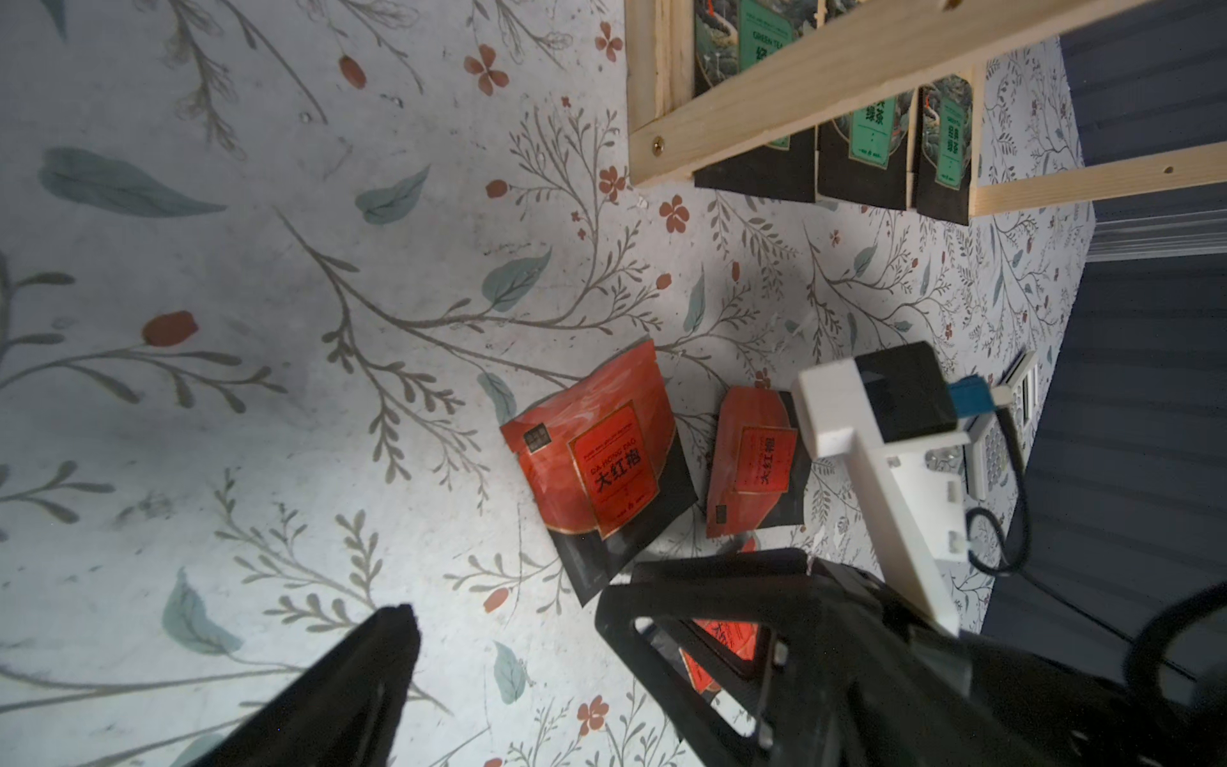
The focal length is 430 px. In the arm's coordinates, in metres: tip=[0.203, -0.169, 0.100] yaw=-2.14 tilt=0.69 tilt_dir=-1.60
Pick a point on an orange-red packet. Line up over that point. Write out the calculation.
Orange-red packet: pixel (594, 443)
Going straight down, the gripper lands at: (483, 496)
Offset right in the picture ≈ 0.047 m
Offset up in the picture ≈ 0.014 m
Picture right, in the arm's axes = (cos(yaw), sin(yaw)) = (cos(-2.14), sin(-2.14)) = (-0.539, -0.842)
Picture up, in the arm's axes = (-sin(yaw), cos(yaw)) = (0.842, -0.539)
Move = offset right * picture right + offset up * picture up = 0.047 * (-0.539, -0.842) + 0.014 * (0.842, -0.539) = (-0.014, -0.047) m
New position = tip + move = (0.203, -0.169) + (-0.014, -0.047) = (0.189, -0.216) m
Distance to move = sqrt((-0.014)^2 + (-0.047)^2) = 0.049 m
Lined up before moving (within 0.02 m)? 0.049 >= 0.02, so no
